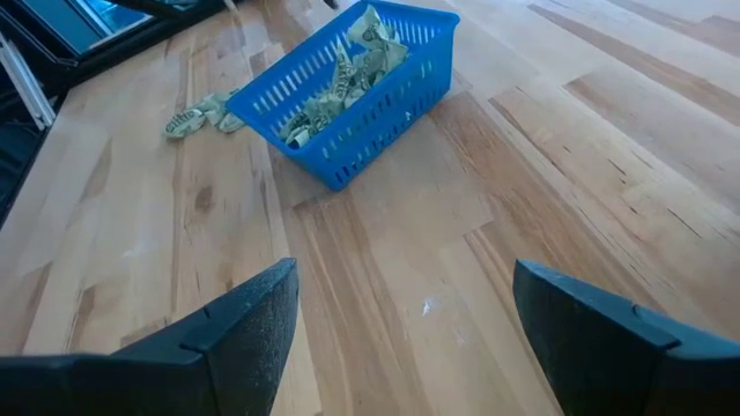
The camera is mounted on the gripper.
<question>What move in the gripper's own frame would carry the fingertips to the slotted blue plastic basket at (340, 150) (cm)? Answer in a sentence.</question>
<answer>The fingertips need to go 3.6 centimetres left, 0.3 centimetres up and 15.8 centimetres forward.</answer>
